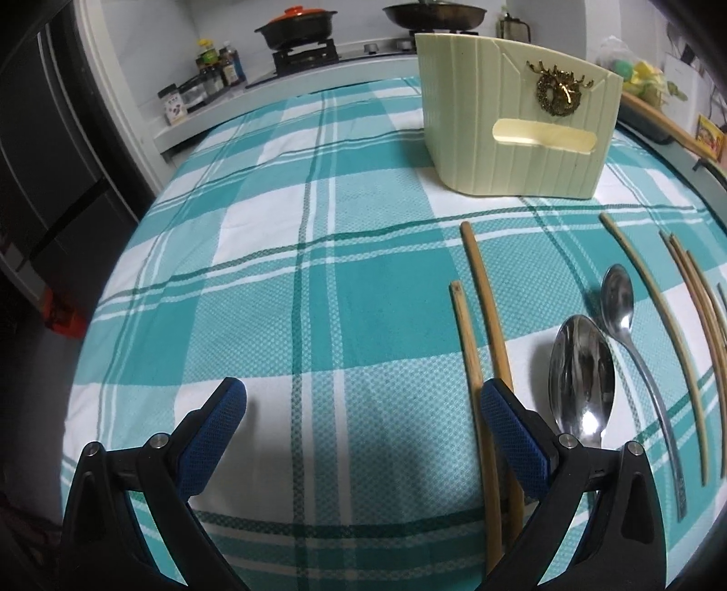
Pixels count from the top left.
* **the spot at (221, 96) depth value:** 23.9 in
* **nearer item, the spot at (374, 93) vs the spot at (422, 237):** the spot at (422, 237)
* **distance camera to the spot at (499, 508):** 3.2 in
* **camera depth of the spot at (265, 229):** 8.3 in
